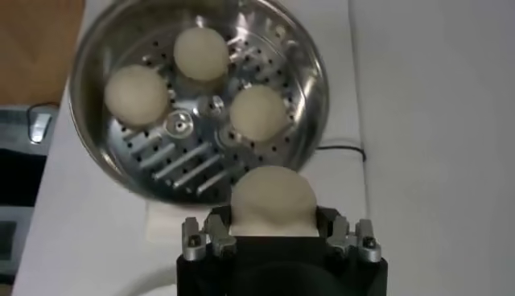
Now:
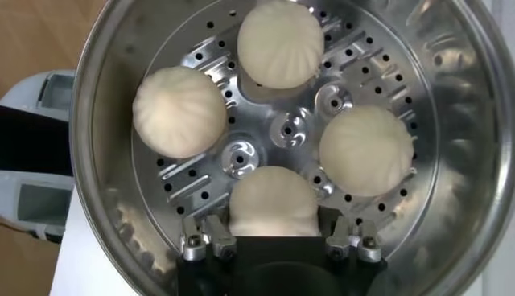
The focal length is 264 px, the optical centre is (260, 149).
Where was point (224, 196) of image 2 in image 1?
[171, 147]
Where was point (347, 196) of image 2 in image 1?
[252, 143]
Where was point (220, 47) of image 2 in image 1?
[162, 57]
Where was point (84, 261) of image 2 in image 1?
[51, 240]
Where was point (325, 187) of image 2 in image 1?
[237, 139]
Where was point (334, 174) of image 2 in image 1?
[239, 127]
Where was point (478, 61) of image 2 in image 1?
[304, 56]
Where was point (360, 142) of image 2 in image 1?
[249, 103]
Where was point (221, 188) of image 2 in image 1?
[168, 144]
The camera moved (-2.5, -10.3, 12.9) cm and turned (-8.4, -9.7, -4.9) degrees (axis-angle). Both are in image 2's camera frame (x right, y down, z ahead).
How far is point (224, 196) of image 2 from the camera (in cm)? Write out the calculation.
Same point in image 1: (171, 147)
Lens distortion: small
Without the rotation = (171, 147) rotated by (8.4, 9.7, 4.9) degrees = (220, 103)
Parallax in y = 103 − 196 = -93 px
Pixels from centre = 103 − 149 = -46 px
Depth = (focal length × move down − pixels from centre × move ahead) ÷ parallax = (264 × (-10.3) − (-46) × 12.9) ÷ (-93) = (-2719.2 − (-593.4)) ÷ (-93) = -2125.8 ÷ (-93) = 22.9 cm
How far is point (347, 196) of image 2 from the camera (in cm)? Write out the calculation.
Same point in image 1: (252, 143)
Lens distortion: small
Without the rotation = (252, 143) rotated by (8.4, 9.7, 4.9) degrees = (299, 105)
Parallax in y = 105 − 196 = -91 px
Pixels from centre = 105 − 149 = -44 px
Depth = (focal length × move down − pixels from centre × move ahead) ÷ parallax = (264 × (-10.3) − (-44) × 12.9) ÷ (-91) = (-2719.2 − (-567.6)) ÷ (-91) = -2151.6 ÷ (-91) = 23.6 cm
